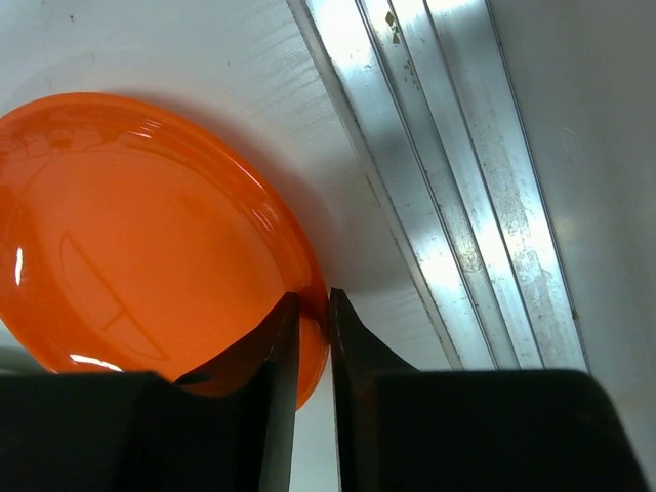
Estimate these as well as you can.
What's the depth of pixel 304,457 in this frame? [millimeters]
About 205 mm

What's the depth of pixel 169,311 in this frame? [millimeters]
About 167 mm

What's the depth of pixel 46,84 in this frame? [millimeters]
About 140 mm

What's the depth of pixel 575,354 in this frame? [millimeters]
About 155 mm

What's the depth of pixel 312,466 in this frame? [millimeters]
About 207 mm

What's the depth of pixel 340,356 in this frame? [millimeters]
About 87 mm

